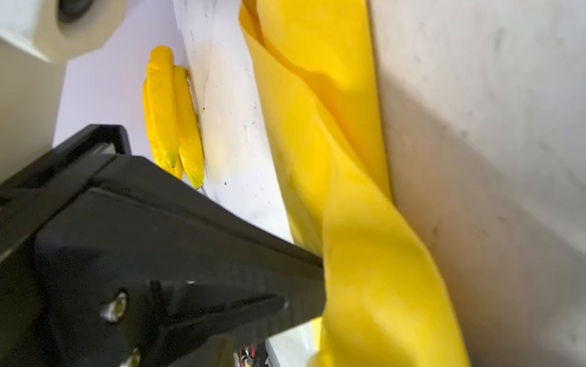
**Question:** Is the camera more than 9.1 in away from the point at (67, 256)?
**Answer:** no

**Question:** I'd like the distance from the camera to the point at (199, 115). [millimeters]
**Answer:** It's 513 mm away.

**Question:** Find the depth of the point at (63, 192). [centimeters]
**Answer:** 11 cm from the camera.

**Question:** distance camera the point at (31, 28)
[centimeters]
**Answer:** Its depth is about 7 cm.

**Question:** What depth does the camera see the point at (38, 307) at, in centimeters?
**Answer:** I'd estimate 10 cm.

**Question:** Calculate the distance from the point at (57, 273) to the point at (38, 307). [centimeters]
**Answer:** They're about 1 cm apart.

